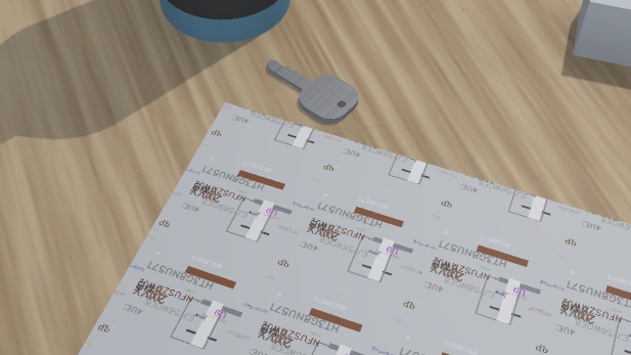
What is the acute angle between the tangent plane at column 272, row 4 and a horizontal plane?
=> 89 degrees
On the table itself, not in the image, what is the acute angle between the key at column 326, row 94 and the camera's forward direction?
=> 53 degrees
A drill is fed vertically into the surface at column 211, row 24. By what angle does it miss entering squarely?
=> 89 degrees
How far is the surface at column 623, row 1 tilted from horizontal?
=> 0 degrees
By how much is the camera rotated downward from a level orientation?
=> 52 degrees
